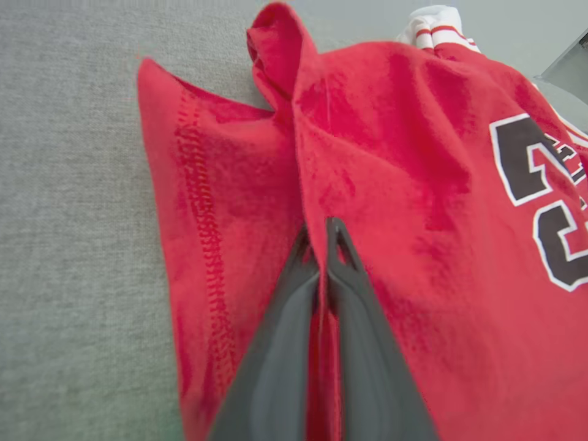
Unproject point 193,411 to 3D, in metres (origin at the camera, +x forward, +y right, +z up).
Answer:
(0.082, -0.027, -0.051)

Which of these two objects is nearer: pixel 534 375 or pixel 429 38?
pixel 534 375

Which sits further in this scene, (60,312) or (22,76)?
(22,76)

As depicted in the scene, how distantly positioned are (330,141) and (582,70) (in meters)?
4.052

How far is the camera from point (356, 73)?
136mm

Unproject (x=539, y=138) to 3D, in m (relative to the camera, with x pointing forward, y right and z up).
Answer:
(0.143, 0.128, 0.042)

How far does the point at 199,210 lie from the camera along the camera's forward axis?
106 mm

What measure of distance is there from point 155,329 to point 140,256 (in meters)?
0.024

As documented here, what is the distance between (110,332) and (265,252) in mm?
50

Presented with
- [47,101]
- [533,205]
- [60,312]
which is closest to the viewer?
[60,312]

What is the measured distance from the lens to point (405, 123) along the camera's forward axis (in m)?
0.131

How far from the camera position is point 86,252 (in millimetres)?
95

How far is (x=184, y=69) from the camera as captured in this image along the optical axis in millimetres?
153

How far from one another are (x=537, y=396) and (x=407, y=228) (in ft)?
0.252

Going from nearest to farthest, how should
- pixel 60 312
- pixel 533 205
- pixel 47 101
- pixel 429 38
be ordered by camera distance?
pixel 60 312, pixel 47 101, pixel 533 205, pixel 429 38

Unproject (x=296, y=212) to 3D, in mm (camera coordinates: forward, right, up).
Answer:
(110, 1, 3)

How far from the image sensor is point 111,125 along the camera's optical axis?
121 millimetres

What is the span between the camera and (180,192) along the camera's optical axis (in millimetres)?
105

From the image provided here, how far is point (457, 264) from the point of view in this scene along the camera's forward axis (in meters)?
0.108

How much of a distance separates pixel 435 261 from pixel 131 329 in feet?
0.335

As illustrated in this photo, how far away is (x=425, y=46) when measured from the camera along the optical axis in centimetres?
19.7

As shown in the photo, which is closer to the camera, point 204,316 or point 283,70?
point 204,316

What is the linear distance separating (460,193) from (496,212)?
29mm
